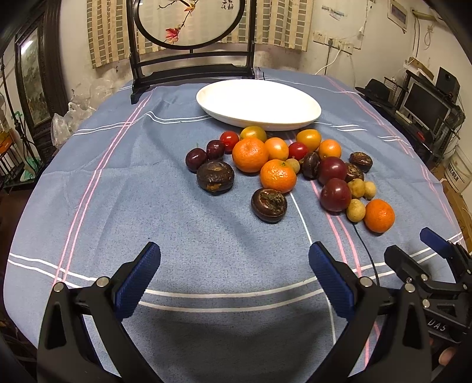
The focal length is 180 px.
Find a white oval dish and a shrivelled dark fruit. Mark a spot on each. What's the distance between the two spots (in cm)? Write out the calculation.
White oval dish: at (241, 102), depth ≈ 35.6 cm
Shrivelled dark fruit: at (268, 202), depth ≈ 17.6 cm
Offset in the image plane ≈ 20.5 cm
Depth offset = 35.6 - 17.6 = 18.0 cm
Total distance = sqrt(offset in the image plane^2 + depth offset^2) = sqrt(20.5^2 + 18.0^2) = 27.3 cm
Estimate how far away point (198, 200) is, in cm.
19.6
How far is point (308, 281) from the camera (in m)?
0.142
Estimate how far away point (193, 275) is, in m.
0.146
